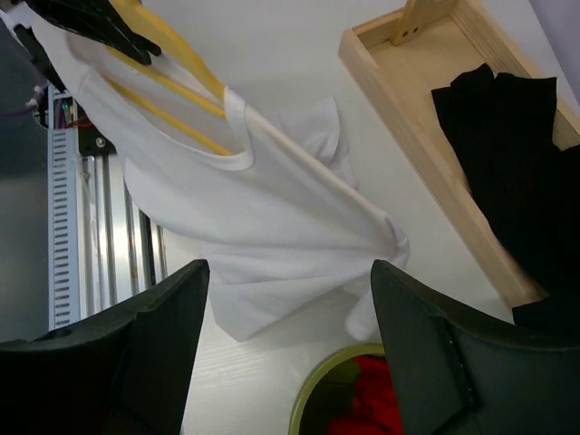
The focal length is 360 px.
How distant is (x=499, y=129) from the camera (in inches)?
20.83

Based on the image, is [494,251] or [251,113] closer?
[251,113]

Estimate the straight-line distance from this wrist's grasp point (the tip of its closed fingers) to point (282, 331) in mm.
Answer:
346

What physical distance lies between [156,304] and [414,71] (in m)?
0.615

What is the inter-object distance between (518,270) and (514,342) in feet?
1.515

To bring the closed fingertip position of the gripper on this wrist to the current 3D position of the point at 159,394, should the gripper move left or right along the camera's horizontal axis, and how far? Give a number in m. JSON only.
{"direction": "left", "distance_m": 0.034}

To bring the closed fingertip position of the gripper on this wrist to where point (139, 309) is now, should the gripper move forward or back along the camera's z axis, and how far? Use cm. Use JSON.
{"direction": "back", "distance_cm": 5.9}

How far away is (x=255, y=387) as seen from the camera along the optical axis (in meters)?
0.450

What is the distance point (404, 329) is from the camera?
0.348 feet

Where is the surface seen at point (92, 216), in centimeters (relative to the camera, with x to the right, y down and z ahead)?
(-28.8, -0.7, 50.5)

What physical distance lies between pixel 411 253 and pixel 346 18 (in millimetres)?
429

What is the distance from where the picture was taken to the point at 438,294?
103 millimetres

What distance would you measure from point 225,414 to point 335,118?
1.478ft

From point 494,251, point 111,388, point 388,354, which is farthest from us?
point 494,251

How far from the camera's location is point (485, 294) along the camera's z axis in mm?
493

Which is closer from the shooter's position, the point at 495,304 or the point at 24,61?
the point at 495,304

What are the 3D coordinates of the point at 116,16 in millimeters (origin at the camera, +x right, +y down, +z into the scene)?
(-115, -133, 228)

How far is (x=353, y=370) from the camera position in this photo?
1.457 feet

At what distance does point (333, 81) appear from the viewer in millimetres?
585

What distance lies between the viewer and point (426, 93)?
1.898ft

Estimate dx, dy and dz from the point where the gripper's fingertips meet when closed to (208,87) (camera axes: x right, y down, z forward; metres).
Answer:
(-0.054, -0.107, 0.083)

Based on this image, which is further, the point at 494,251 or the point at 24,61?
the point at 24,61

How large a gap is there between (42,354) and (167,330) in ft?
0.164

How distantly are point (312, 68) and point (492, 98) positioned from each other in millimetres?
286

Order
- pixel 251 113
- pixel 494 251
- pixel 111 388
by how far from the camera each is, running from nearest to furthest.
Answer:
pixel 111 388, pixel 251 113, pixel 494 251

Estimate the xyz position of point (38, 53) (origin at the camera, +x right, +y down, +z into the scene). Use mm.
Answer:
(-298, -197, 410)

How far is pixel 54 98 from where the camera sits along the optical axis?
1.834 feet
